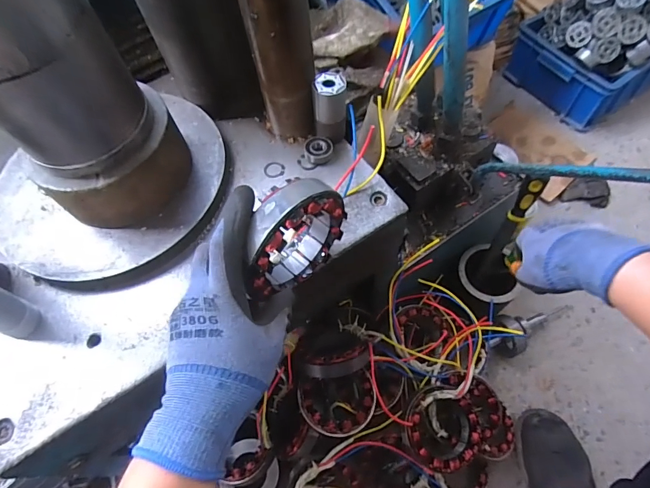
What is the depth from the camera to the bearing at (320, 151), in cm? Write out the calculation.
Edges: (304, 150), (333, 150)
True span across the view ≈ 3.5 cm
Span in pixels = 333 − 304 = 29 px
Focal length ≈ 400 px
Depth = focal length × true span ÷ span in pixels = 400 × 3.5 ÷ 29 = 48.3 cm
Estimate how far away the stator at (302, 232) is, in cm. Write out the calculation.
Edges: (294, 179), (294, 285)
True span across the view ≈ 9.4 cm
Span in pixels = 285 − 179 = 106 px
Depth = focal length × true span ÷ span in pixels = 400 × 9.4 ÷ 106 = 35.5 cm
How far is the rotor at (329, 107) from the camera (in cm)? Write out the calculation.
Edges: (334, 71), (333, 143)
True span across the view ≈ 8.3 cm
Span in pixels = √((334 − 333)² + (143 − 71)²) = 72 px
Depth = focal length × true span ÷ span in pixels = 400 × 8.3 ÷ 72 = 46.1 cm
